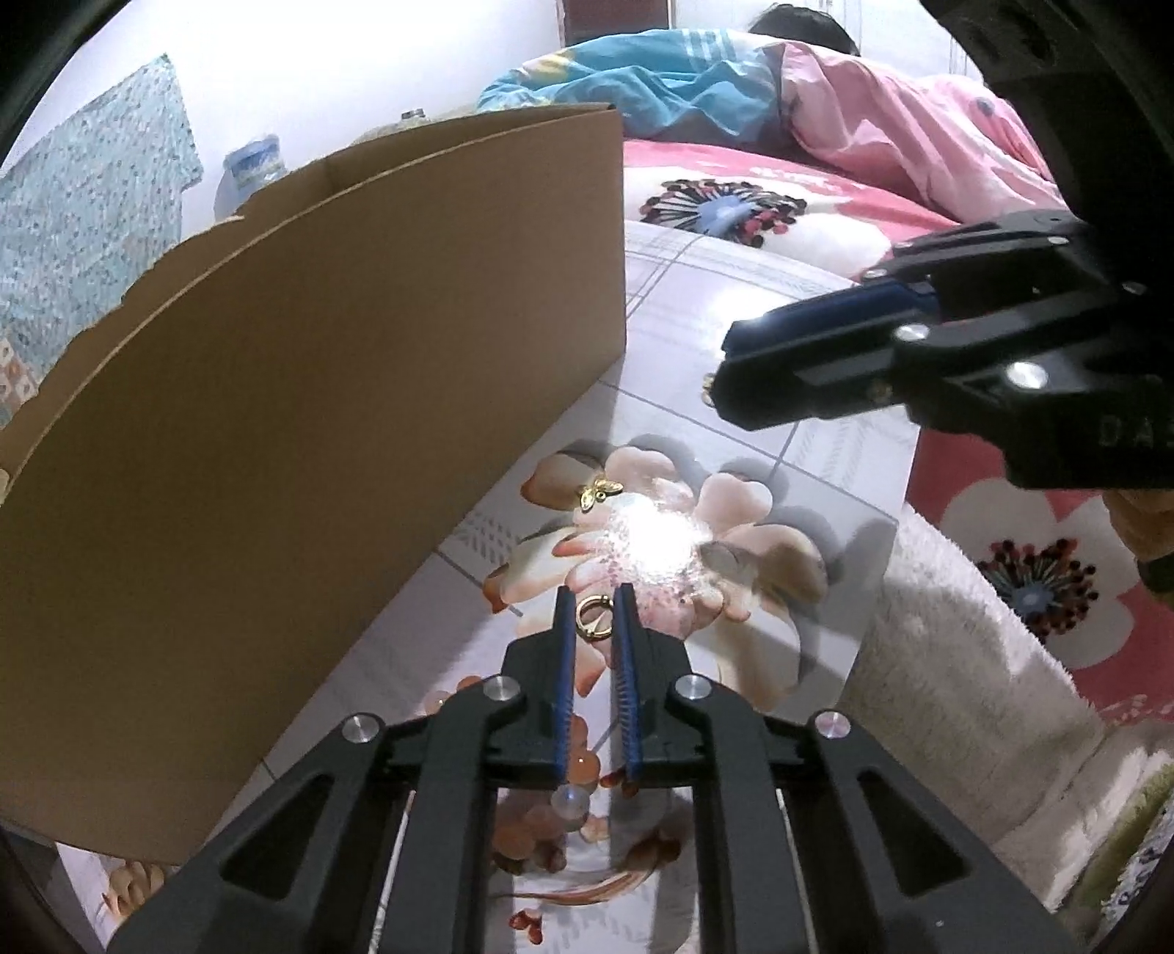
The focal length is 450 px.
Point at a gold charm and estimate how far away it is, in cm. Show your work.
Position in the image: (593, 630)
Edge pixels: (593, 595), (593, 642)
Size in the image = 642 - 595 = 47 px
Actual size ≈ 1.4 cm
Distance from the camera = focal length · actual size / size in the image = 450 · 1.4 / 47 = 13.4 cm
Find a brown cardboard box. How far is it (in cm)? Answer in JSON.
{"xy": [234, 468], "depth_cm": 6.9}
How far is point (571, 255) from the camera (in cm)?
13.3
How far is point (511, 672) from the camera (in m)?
0.087
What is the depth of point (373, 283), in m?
0.079
